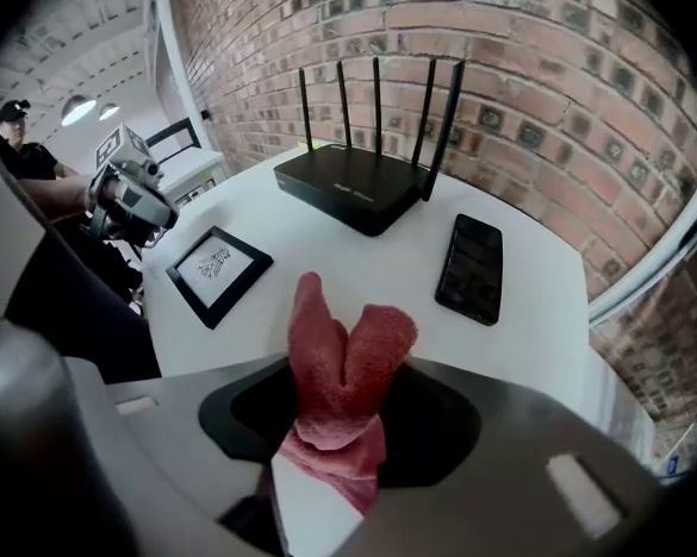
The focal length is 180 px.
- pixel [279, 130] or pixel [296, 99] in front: pixel [296, 99]
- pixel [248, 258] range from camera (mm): 220
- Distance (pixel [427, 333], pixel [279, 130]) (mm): 893
